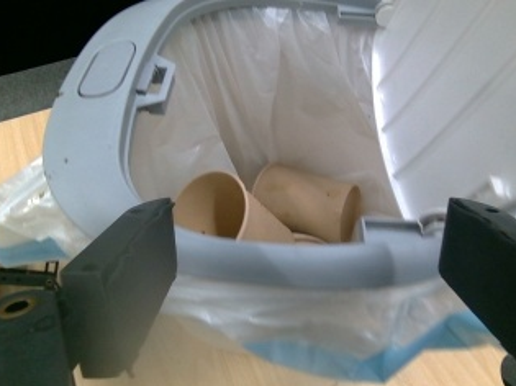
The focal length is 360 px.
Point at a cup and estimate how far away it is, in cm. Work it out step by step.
Position in the image: (313, 201)
Opposite edges: (298, 231), (313, 174)
Size in the image = sqrt((313 - 298)^2 + (231 - 174)^2) = 59 px
Real size ≈ 5.2 cm
Depth = focal length * real size / size in the image = 360 * 5.2 / 59 = 31.7 cm
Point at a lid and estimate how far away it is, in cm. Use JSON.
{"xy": [500, 77], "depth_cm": 12.2}
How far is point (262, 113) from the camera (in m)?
0.289
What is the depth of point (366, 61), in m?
0.224
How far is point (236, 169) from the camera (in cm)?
32.3
